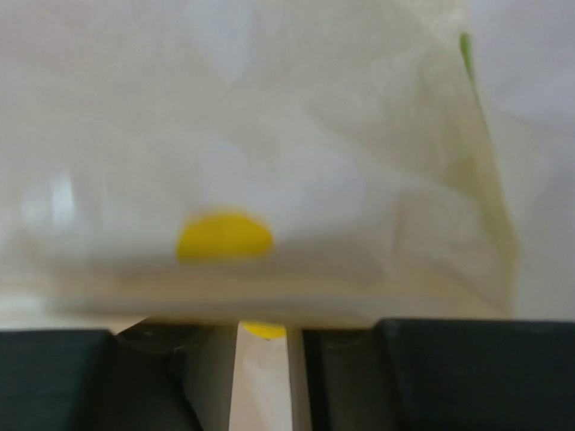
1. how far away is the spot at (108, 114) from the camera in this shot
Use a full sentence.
From the lens, the spot at (108, 114) is about 17.3 cm away.
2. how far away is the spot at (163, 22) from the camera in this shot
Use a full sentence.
From the lens, the spot at (163, 22) is about 15.7 cm away.
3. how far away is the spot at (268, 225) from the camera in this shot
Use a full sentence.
From the lens, the spot at (268, 225) is about 19.0 cm away.
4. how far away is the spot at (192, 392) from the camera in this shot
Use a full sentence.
From the lens, the spot at (192, 392) is about 6.0 cm away.
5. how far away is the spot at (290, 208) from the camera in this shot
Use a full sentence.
From the lens, the spot at (290, 208) is about 18.8 cm away.
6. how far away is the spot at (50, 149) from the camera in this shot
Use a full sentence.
From the lens, the spot at (50, 149) is about 17.7 cm away.
